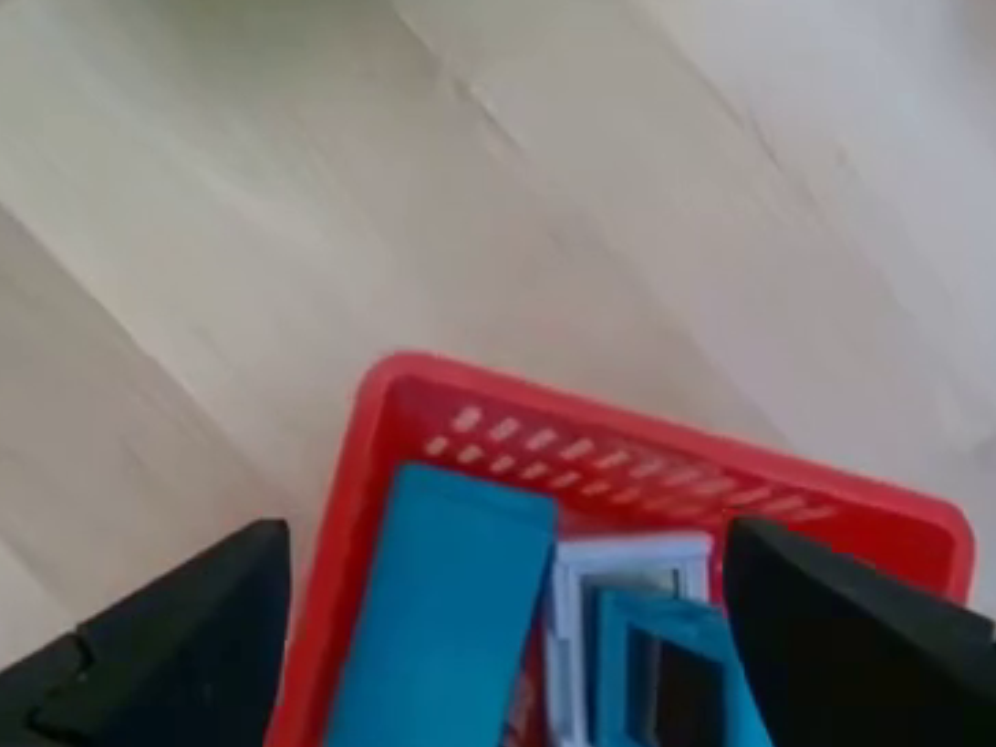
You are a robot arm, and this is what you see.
the red basket at (660,452) horizontal offset from tool tip:
right: 2.9 centimetres
forward gap from the jaw tips along the tool axis to the red basket at (660,452):
4.6 centimetres
